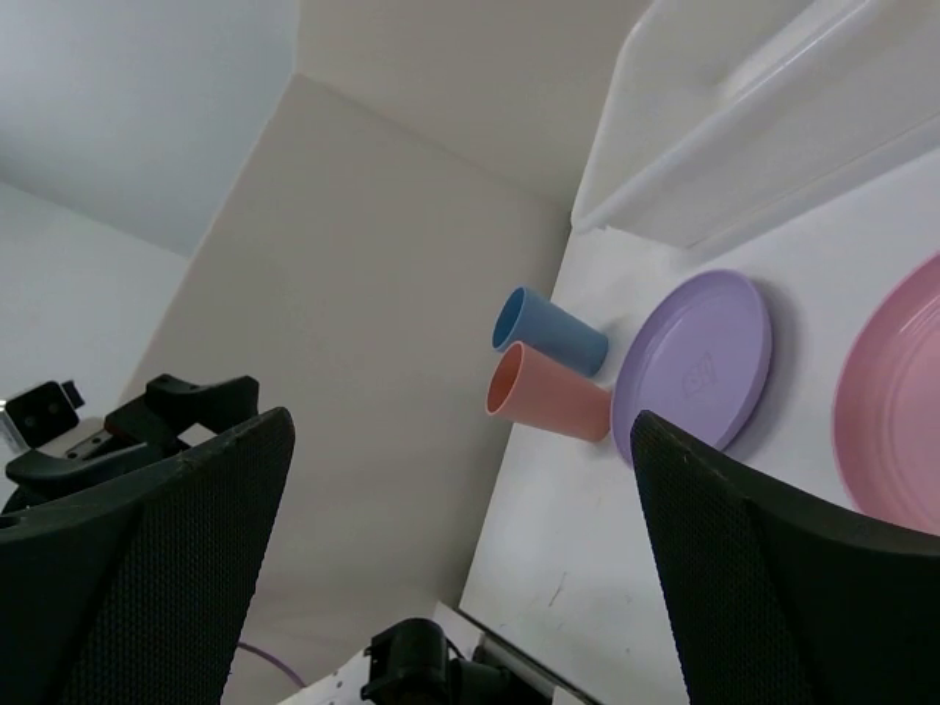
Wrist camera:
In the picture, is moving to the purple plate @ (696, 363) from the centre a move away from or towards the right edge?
towards
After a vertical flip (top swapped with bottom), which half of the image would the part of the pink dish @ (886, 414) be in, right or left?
right
